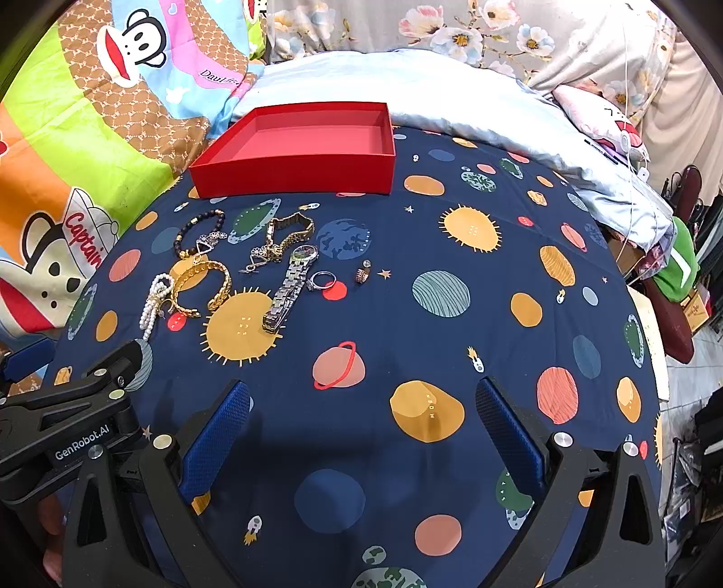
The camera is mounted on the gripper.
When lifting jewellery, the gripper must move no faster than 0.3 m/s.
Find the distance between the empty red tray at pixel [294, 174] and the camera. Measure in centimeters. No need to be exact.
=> 28
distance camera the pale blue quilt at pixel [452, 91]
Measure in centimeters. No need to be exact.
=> 58
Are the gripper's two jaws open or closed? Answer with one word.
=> Open
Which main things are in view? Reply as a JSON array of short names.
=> ["red box", "silver watch", "bracelets", "ring", "patterned dark blue cloth", "pale blue bedding", "gripper jaws"]
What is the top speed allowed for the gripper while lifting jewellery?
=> 0.3 m/s
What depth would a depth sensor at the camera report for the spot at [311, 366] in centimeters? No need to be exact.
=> 19
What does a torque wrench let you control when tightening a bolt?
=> The tightening torque applied
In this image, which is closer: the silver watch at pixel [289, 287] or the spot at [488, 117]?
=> silver watch at pixel [289, 287]
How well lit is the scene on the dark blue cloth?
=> Bright and clearly lit
